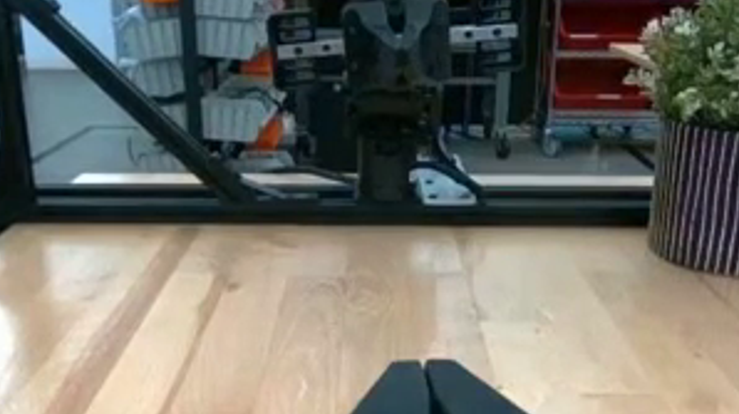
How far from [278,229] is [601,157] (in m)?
2.934

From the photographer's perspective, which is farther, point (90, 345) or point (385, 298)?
point (385, 298)

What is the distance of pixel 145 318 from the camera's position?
514mm

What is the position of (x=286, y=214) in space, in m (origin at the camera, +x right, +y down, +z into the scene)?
(-0.072, 0.007, 0.692)

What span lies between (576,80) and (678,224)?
2956 millimetres

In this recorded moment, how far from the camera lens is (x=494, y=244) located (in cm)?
65.0

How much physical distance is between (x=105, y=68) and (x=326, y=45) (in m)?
0.201

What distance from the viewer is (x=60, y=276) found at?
0.584m

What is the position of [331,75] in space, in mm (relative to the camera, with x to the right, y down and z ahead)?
(-29, -95, 593)

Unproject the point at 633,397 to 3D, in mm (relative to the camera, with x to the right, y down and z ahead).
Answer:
(139, 101, 422)

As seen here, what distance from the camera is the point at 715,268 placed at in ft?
1.919

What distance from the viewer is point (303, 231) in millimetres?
676

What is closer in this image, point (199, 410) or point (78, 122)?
point (199, 410)

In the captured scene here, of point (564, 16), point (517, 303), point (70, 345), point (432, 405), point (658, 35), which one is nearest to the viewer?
point (432, 405)

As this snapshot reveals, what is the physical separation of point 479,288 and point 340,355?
0.137 m

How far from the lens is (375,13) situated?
571 mm

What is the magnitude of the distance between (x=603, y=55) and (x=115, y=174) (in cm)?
288.6

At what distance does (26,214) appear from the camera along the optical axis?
0.695 meters

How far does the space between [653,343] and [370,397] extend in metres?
0.432

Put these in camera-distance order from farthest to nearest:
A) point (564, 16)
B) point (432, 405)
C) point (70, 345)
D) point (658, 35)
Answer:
1. point (564, 16)
2. point (658, 35)
3. point (70, 345)
4. point (432, 405)

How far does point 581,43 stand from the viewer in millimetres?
3353

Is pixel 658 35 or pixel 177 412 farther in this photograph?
pixel 658 35

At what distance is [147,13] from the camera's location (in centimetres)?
219.6
